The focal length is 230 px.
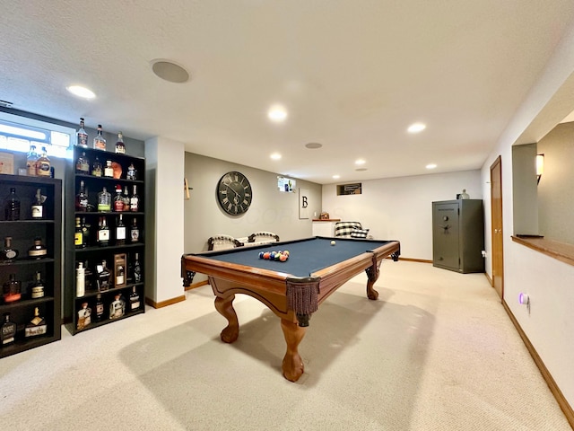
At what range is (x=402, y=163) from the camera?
14.8ft

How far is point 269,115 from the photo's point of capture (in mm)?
2352

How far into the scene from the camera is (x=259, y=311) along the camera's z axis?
2.85m

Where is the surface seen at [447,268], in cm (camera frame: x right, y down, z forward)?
(337, 112, 485)

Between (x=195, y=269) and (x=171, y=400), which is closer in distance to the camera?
(x=171, y=400)

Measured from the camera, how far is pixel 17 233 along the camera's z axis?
2234 mm

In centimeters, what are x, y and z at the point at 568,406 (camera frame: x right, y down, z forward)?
(161, 109, 132)

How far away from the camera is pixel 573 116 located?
271 cm

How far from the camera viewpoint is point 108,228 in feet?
8.78

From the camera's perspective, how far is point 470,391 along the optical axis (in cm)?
150

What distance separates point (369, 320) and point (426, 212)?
4.17 meters

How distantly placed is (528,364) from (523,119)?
2.04 m

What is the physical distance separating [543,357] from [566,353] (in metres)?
0.41

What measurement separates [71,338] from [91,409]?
1.27 meters

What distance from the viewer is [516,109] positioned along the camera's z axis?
2217 millimetres

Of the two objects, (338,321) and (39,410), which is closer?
(39,410)

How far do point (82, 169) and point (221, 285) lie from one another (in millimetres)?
1968

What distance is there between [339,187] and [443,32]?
229 inches

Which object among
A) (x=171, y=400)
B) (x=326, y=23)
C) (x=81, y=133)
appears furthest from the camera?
(x=81, y=133)

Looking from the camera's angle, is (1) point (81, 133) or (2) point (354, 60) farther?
(1) point (81, 133)

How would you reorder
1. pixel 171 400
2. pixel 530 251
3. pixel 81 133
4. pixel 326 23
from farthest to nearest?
pixel 81 133, pixel 530 251, pixel 171 400, pixel 326 23

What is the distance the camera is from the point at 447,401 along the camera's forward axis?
1422 millimetres

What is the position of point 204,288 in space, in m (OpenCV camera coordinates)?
(-1.36, 1.21, 3.81)
